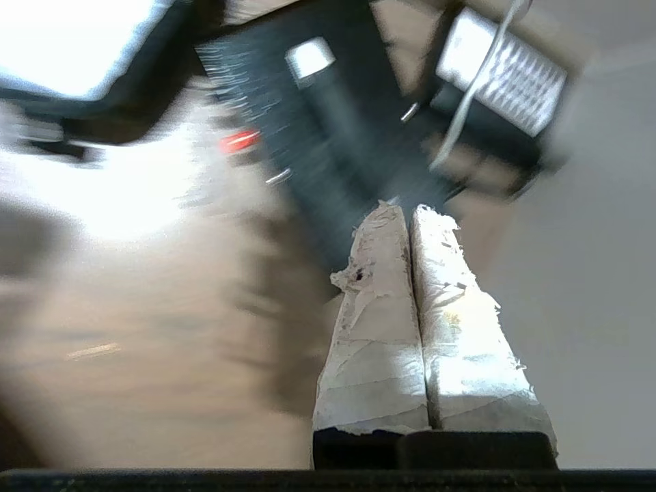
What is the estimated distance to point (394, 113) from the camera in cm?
46.4

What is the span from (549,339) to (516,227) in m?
0.19

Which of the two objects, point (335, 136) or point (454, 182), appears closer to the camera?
point (335, 136)

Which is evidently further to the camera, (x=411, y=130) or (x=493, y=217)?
(x=493, y=217)

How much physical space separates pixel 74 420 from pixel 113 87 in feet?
1.36

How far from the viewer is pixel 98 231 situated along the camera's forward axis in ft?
1.81

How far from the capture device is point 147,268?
571 mm

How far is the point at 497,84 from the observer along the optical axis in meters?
0.60

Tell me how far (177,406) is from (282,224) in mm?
278

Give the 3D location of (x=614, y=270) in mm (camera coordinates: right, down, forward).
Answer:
(330, 29, 479)

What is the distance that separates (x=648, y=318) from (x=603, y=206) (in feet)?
0.51

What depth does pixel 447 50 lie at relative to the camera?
0.57 metres

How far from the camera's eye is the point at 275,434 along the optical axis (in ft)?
2.12

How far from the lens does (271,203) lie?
23.49 inches

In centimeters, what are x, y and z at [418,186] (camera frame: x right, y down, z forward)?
(10.0, -6.5, 48.3)

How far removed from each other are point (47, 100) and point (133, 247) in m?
0.21

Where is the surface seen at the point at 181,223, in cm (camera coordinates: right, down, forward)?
(-18.3, -2.8, 57.4)

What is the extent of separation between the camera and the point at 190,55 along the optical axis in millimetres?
454

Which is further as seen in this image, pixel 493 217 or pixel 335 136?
pixel 493 217

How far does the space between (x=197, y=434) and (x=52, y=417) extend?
17.2 centimetres

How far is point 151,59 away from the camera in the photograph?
40.0cm
